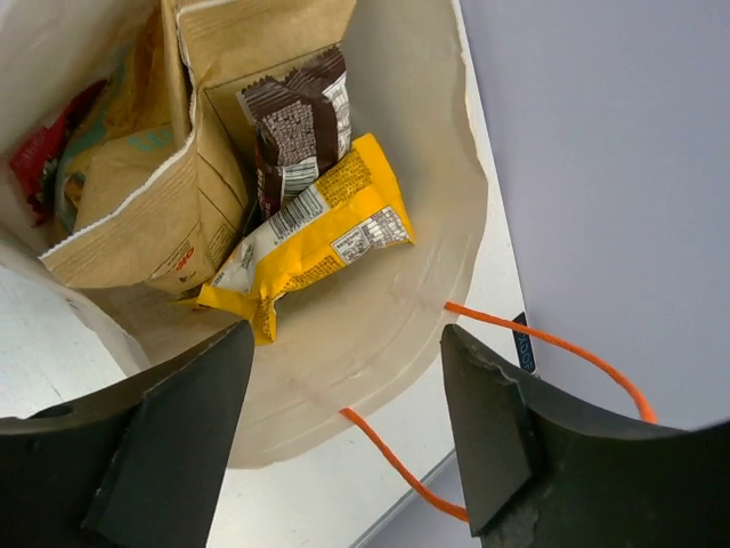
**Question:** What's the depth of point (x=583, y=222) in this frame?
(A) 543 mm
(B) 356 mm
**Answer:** A

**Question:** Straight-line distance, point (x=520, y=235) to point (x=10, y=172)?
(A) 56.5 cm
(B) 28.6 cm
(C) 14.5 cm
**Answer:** A

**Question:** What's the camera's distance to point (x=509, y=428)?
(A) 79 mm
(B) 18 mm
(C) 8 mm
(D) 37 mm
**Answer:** A

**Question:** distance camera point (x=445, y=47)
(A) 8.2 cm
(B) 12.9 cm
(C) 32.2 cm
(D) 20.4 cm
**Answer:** D

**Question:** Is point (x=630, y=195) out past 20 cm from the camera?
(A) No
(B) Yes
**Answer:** B

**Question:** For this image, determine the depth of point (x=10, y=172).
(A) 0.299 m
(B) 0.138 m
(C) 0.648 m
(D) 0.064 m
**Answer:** A

